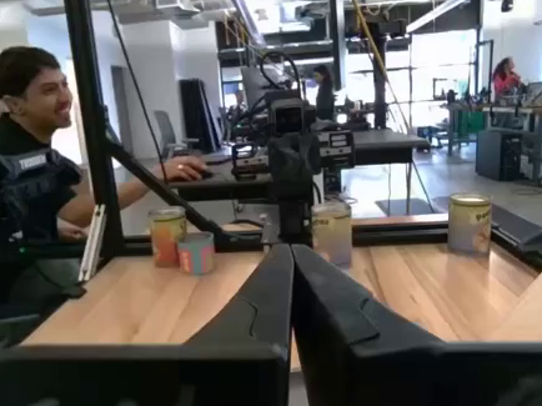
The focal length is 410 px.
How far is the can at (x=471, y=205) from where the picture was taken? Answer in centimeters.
66.6 centimeters

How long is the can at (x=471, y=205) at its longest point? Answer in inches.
3.9 inches

